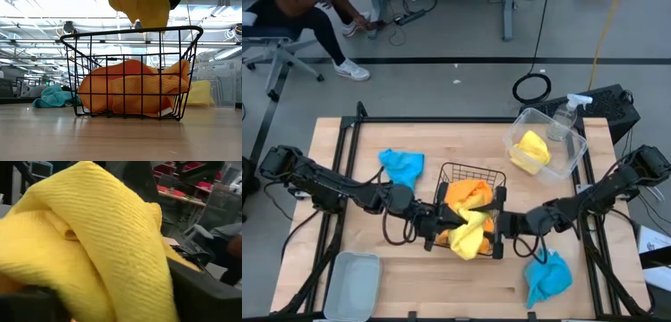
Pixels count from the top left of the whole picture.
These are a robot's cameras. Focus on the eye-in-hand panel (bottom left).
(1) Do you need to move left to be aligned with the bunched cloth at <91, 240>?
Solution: Yep
